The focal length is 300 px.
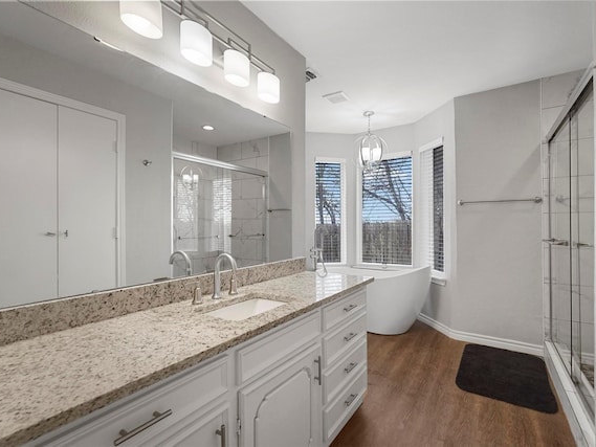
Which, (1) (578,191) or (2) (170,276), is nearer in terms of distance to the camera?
(2) (170,276)

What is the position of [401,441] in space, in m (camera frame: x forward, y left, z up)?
(1.71, -0.60, -1.26)

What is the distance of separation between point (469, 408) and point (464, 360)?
76 cm

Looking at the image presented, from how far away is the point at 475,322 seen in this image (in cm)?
305

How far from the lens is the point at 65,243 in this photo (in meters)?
1.09

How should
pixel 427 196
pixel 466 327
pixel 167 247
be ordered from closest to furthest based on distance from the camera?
pixel 167 247 < pixel 466 327 < pixel 427 196

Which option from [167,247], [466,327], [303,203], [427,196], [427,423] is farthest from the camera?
[427,196]

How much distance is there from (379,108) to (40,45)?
10.3 feet

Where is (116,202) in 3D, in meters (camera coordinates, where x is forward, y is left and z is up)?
(1.23, 0.74, 0.09)

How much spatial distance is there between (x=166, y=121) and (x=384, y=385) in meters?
2.33

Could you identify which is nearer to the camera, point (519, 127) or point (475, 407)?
point (475, 407)

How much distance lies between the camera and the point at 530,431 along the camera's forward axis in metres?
1.78

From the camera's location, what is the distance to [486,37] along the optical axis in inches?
83.8

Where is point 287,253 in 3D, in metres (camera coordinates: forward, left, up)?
(2.26, 0.08, -0.23)

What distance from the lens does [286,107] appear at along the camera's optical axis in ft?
7.45

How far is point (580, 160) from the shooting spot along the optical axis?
1.99m

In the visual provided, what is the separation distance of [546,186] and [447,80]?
1.35 meters

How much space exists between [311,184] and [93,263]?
3.37 m

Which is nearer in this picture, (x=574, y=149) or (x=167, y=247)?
(x=167, y=247)

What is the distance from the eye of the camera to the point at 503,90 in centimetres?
291

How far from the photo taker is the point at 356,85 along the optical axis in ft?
9.49

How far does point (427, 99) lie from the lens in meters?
3.23

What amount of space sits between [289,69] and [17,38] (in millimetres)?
1656
